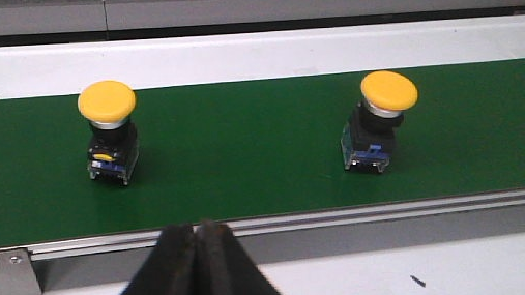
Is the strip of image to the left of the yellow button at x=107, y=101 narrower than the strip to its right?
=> Yes.
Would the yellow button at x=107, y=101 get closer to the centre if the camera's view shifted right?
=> No.
